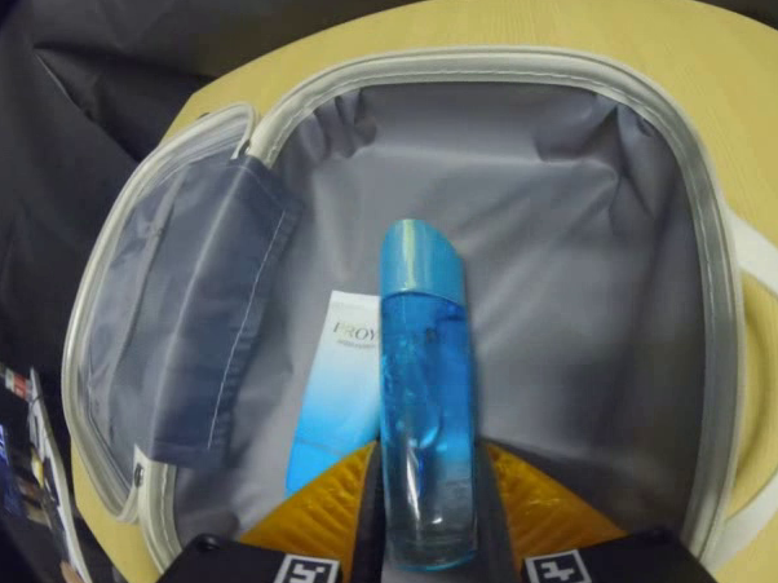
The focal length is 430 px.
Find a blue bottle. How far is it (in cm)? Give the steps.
Position in the image: (424, 375)
Edge pixels: (380, 397), (474, 394)
Apparent size = sqrt((474 - 380)**2 + (397 - 394)**2) = 94 px
Physical size ~ 3.7 cm
Depth = focal length * physical size / apparent size = 430 * 3.7 / 94 = 16.9 cm
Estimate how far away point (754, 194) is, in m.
0.20
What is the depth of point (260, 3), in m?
0.45
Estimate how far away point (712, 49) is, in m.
0.25
